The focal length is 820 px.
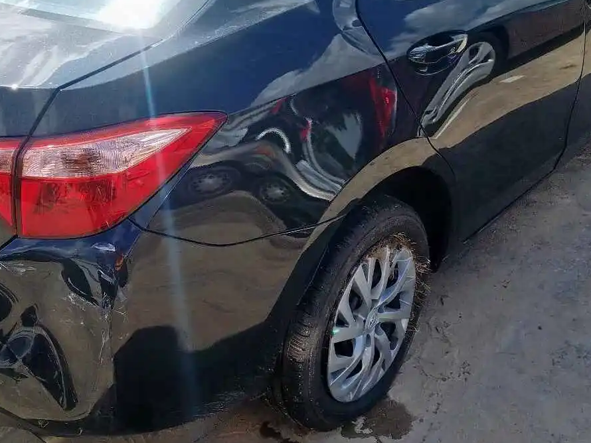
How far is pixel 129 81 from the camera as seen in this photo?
1.78m

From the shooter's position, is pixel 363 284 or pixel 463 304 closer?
pixel 363 284

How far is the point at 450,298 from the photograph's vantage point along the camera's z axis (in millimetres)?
3242

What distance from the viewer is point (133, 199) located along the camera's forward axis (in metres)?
1.75

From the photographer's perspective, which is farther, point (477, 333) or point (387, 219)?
point (477, 333)

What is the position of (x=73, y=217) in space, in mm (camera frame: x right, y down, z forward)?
(-473, -9, 1723)

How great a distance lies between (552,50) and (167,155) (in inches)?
71.3

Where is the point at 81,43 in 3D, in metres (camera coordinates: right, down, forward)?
(-0.51, -0.42, 1.91)

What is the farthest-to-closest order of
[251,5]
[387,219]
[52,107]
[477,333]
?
[477,333], [387,219], [251,5], [52,107]

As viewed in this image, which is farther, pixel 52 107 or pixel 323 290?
pixel 323 290

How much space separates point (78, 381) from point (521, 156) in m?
1.91

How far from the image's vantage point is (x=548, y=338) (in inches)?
118

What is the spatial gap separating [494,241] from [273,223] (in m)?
1.84

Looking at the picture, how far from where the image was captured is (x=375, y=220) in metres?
2.39

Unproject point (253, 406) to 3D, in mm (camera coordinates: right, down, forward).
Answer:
(-137, 600, 2694)

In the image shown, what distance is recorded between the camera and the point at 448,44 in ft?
8.13

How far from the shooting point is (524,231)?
3668 mm

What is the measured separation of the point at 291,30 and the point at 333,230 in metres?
0.54

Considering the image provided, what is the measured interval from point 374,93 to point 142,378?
96cm

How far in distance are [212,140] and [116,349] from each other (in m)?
0.52

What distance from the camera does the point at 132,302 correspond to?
1.79 meters

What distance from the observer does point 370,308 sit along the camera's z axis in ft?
8.36

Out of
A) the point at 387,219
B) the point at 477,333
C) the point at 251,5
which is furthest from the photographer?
the point at 477,333
